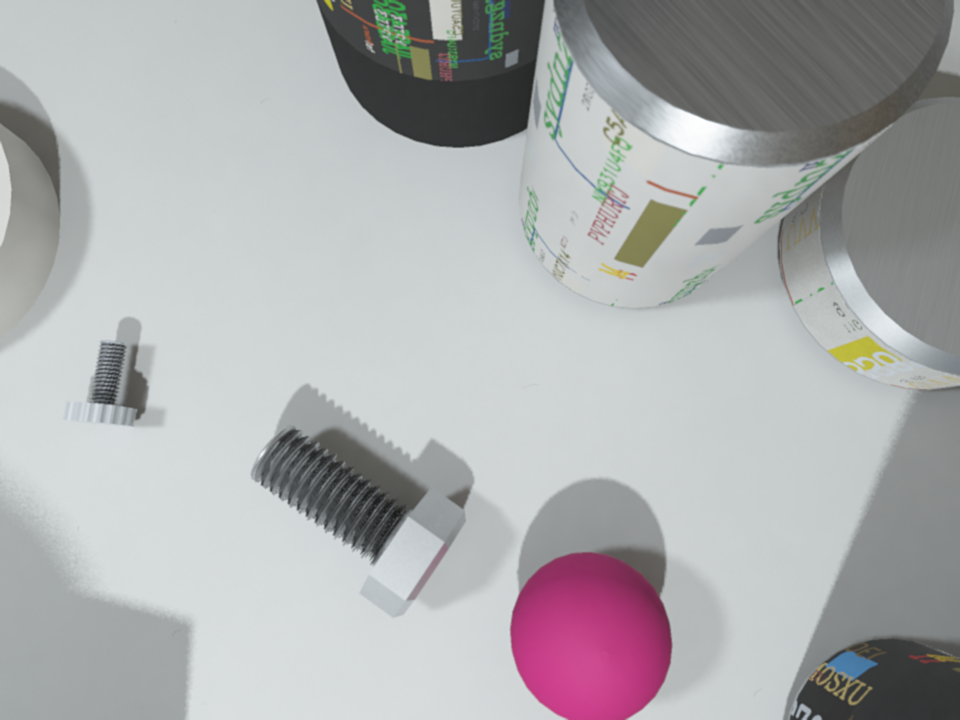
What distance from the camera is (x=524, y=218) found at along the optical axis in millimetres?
214

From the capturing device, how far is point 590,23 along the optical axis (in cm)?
11.7

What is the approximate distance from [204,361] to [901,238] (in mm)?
214

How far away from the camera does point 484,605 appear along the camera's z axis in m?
0.206

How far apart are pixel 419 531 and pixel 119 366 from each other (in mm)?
109

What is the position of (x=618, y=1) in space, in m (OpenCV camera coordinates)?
(0.024, -0.063, 0.118)

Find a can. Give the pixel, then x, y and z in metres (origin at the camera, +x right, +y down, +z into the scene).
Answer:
[702,127], at (0.038, -0.040, 0.115)

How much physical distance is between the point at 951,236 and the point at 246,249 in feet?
0.703

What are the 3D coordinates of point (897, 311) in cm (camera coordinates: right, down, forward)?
(11.6, -1.3, 18.6)

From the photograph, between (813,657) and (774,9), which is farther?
(813,657)

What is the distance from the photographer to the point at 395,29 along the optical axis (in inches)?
6.82

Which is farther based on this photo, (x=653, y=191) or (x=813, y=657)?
(x=813, y=657)

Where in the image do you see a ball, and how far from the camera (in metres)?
[591,638], 0.163 metres

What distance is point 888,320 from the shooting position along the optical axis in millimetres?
186

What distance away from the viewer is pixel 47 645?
0.669ft

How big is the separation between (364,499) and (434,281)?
0.075 meters

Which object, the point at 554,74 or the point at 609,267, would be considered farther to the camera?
the point at 609,267

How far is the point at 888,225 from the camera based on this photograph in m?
0.190

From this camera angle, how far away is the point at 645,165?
12.8 centimetres
